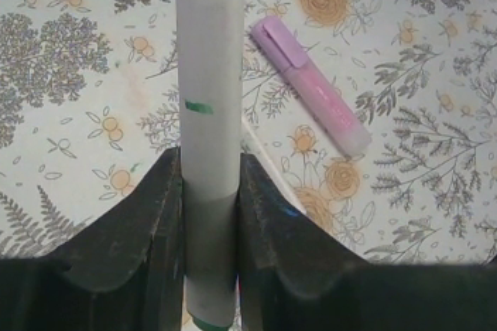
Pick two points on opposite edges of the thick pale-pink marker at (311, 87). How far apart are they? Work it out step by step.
Real size ~ 11.9 cm
Opposite edges: (260, 21), (363, 152)
Apparent size = sqrt((363 - 260)**2 + (152 - 21)**2) = 167 px
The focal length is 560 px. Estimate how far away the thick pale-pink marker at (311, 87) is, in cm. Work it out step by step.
Distance from the camera = focal length * real size / apparent size = 560 * 11.9 / 167 = 39.9 cm
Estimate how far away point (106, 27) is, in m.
0.38
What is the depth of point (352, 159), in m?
0.40
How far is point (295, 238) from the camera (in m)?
0.09
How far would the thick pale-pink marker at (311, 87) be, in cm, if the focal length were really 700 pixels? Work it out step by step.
Distance from the camera = focal length * real size / apparent size = 700 * 11.9 / 167 = 49.9 cm
